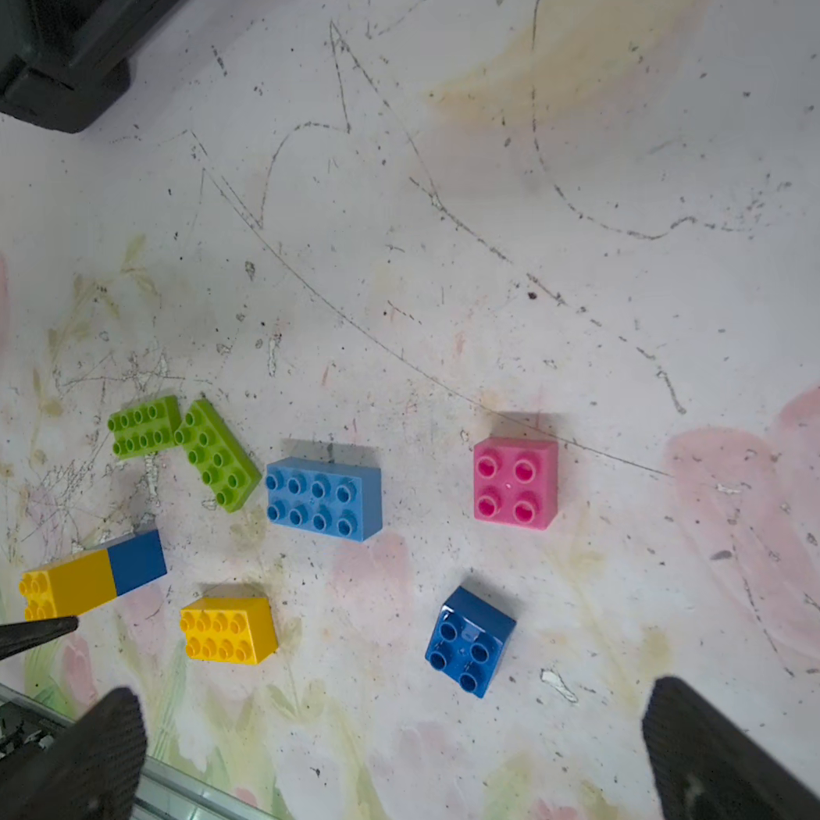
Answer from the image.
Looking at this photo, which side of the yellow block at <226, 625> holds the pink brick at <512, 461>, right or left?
right
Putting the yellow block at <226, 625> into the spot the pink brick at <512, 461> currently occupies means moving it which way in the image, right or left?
right
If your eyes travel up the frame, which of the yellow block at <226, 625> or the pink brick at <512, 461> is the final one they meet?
the pink brick
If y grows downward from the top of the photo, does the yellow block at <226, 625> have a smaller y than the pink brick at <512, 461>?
no
